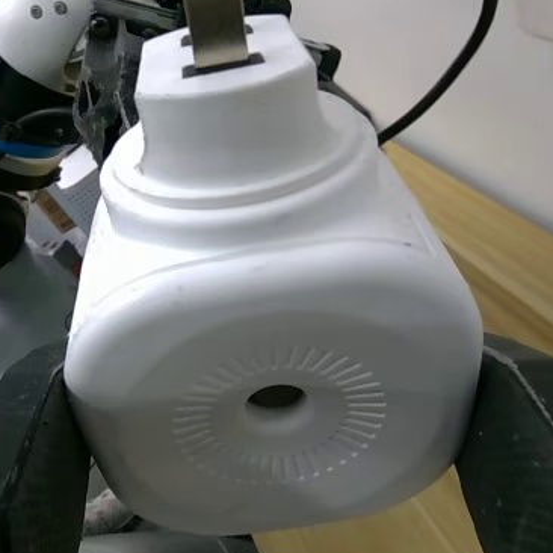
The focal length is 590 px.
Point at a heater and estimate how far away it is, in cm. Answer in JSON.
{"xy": [272, 299], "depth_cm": 6.9}
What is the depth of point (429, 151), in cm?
54.1
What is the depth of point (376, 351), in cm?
7.5
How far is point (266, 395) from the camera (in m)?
0.09
